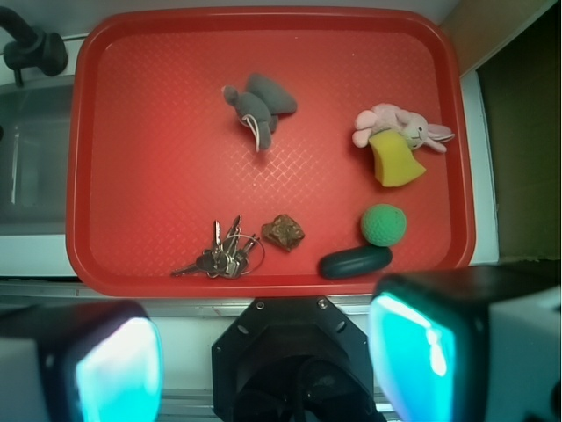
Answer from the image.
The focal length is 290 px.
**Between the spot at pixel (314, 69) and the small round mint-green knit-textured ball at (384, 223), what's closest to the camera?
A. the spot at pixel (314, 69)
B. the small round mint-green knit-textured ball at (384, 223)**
B

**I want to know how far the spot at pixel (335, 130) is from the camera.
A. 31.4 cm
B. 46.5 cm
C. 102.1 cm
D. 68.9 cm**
A

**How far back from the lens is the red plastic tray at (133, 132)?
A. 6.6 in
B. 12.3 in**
B

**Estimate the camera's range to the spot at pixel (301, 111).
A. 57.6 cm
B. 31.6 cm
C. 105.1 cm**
B

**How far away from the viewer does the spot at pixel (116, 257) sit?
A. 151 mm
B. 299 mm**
B

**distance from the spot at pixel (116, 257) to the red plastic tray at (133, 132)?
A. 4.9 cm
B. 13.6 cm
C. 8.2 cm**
B

